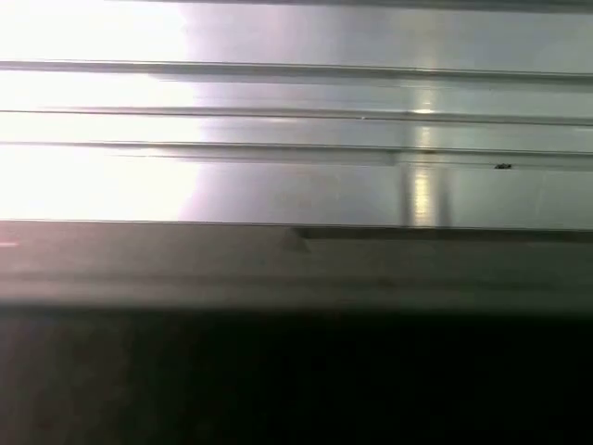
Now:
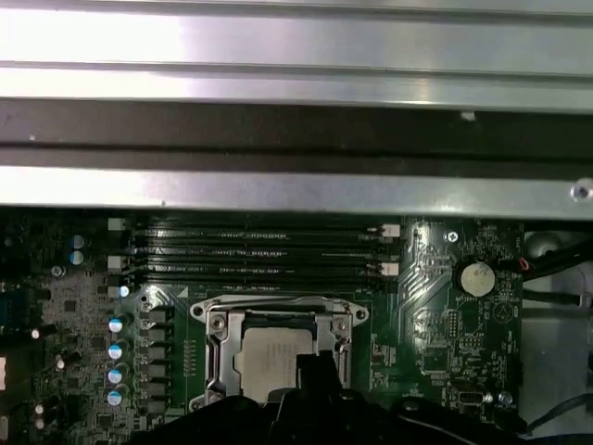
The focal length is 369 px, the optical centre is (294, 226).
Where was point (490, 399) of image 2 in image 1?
out of view
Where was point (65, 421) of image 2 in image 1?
out of view
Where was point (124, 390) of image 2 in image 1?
out of view
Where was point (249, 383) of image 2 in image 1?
out of view
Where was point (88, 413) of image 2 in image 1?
out of view
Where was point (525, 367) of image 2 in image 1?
out of view
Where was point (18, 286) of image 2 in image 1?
out of view
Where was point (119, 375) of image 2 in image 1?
out of view
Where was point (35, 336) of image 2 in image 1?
out of view
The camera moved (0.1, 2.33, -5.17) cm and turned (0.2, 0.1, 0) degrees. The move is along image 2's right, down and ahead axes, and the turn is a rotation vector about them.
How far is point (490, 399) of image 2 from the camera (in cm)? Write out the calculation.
Match in image 1: out of view, so can't triangulate
Estimated depth ≈ 20.3 cm
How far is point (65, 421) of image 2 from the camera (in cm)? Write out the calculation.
Match in image 1: out of view, so can't triangulate
Estimated depth ≈ 20.5 cm
